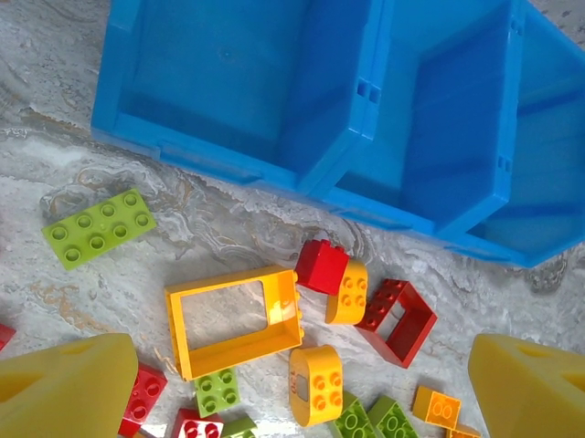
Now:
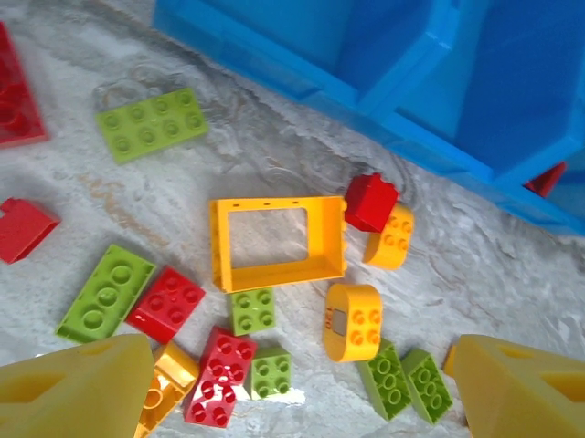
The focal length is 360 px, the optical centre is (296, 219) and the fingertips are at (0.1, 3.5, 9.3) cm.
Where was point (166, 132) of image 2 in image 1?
[115, 234]
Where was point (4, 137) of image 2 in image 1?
out of view
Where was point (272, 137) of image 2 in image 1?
[222, 217]
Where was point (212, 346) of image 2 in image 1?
[178, 433]
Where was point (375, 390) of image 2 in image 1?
out of view
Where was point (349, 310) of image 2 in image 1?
[310, 376]
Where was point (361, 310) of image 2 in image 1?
[321, 375]
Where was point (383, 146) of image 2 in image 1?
[329, 212]
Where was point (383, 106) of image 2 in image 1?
[321, 185]
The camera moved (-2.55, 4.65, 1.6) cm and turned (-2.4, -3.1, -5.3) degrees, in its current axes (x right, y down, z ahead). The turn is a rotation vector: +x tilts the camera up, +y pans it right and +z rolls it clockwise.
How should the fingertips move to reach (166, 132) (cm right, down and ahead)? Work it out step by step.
In image 1: (115, 234)
Lens distortion: small
Without the rotation = (115, 234) rotated by (2.4, 3.1, 5.3) degrees = (139, 203)
Shift in y = 203 - 132 = 71 px
Pixels from centre = 203 - 219 = -16 px
Depth = (focal length * move down - pixels from centre * move ahead) / shift = (360 * 4.65 - (-16) * 1.6) / 71 = (1674 - (-25.6)) / 71 = 1699.6 / 71 = 23.9 cm
Right of the camera = (x - centre x) * depth / focal length = (166 - 296) * 23.9 / 360 = -8.6 cm
Down from the camera = (y - centre y) * depth / focal length = (132 - 219) * 23.9 / 360 = -5.8 cm
From the fingertips = (right, down, depth) - fingertips = (-8.6, -5.8, 23.9) - (0.1, 3.5, 9.3) = (-8.7, -9.3, 14.6) cm
Is that point where the fingertips would close? no
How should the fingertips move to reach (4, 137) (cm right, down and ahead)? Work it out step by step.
In image 1: out of view, so can't triangulate
Depth by eye: about 19.8 cm
Right of the camera: about -16.4 cm
Down from the camera: about -4.6 cm
From the fingertips = (right, down, depth) - fingertips = (-16.4, -4.6, 19.8) - (0.1, 3.5, 9.3) = (-16.5, -8.1, 10.5) cm
Is that point where the fingertips would close? no
